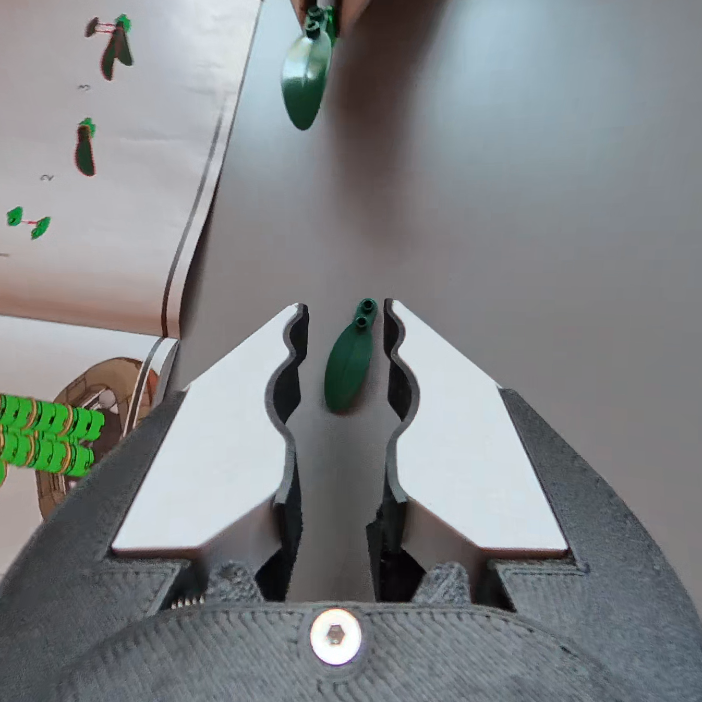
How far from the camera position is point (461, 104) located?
198mm

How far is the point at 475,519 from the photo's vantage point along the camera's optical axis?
6.8 centimetres

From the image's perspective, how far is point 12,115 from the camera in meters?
0.21

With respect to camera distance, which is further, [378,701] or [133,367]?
[133,367]

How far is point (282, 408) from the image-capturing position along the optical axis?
0.342 feet

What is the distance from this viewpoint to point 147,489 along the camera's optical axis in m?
0.07

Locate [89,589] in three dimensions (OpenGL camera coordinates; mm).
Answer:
(-37, -33, -59)

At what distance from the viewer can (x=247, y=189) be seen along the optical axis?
0.19 metres

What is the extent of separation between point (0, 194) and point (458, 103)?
0.22m

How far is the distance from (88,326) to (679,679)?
0.678 feet

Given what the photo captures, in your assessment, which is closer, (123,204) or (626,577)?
(626,577)

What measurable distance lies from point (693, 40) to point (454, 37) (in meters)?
0.11

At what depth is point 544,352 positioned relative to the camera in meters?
0.17

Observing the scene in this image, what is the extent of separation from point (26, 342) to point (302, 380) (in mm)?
115

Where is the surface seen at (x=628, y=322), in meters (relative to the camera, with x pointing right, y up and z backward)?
(0.111, 0.012, -0.169)

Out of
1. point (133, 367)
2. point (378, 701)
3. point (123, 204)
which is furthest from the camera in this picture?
point (123, 204)

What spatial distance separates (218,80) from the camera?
20.8cm

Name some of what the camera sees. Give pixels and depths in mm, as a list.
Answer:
- bench [525, 168]: 188 mm
- loose leaf [347, 372]: 163 mm
